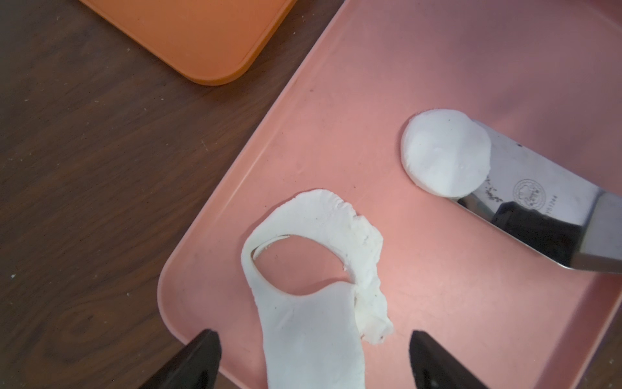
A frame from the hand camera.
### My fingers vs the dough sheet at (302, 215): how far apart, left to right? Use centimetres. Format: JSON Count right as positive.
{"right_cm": -0.6}

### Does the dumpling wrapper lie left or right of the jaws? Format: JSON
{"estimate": "right"}

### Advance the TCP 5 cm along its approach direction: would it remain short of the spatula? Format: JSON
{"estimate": true}

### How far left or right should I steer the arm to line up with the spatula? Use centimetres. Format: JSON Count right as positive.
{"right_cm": 16.5}

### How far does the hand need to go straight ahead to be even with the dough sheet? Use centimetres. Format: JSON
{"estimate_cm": 7.5}

